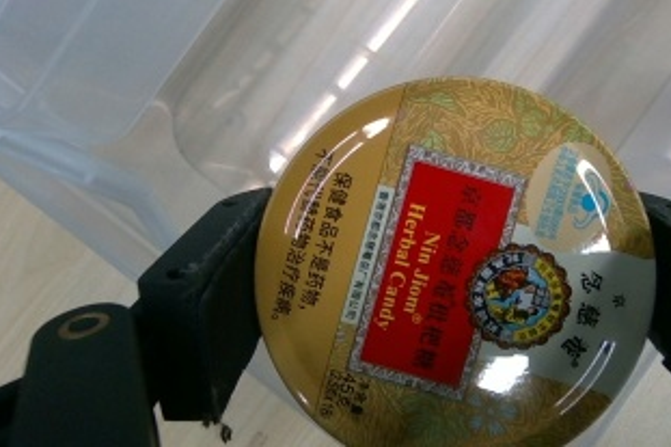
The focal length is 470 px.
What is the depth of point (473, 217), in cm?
7.7
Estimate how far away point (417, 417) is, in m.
0.078
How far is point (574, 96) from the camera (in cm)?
20.7
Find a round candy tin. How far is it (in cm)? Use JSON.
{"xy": [456, 258], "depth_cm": 7.7}
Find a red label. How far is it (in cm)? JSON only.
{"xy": [456, 208], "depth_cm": 7.7}
